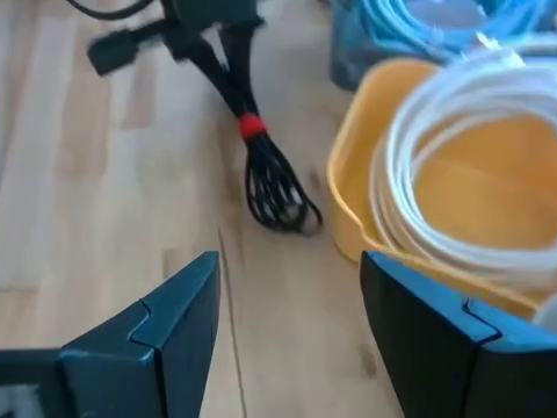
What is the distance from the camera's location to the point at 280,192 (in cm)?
28.3

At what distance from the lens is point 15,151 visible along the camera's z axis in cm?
32.1

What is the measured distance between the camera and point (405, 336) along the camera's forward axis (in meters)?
0.087

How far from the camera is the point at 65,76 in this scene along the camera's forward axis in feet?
1.226

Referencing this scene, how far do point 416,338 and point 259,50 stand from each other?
378 mm

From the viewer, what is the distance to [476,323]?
6.8cm

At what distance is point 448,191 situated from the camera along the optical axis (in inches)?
12.09

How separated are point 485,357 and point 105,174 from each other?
0.312 metres

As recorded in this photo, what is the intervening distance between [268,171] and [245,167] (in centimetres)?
3.0

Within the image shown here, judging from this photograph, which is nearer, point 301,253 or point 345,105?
point 301,253

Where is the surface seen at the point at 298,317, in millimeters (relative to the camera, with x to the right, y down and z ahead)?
(13, 73, 255)

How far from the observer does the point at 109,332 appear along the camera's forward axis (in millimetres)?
62

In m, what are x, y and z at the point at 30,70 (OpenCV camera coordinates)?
(-0.257, -0.144, 0.377)

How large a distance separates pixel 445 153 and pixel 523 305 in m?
0.137

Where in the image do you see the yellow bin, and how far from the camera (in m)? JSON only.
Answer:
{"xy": [493, 177], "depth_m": 0.306}

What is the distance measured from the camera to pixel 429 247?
24.5 centimetres

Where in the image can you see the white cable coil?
(498, 139)

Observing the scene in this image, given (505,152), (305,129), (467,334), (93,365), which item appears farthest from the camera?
(305,129)

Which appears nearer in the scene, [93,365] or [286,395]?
[93,365]
